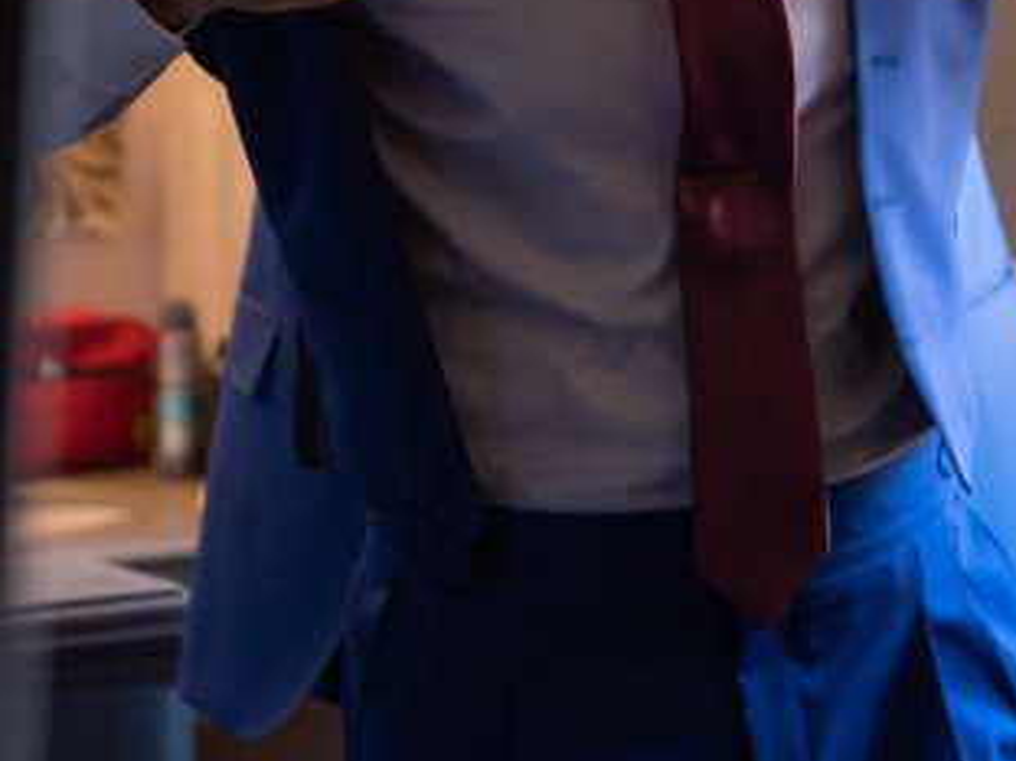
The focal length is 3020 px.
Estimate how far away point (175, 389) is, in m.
4.836
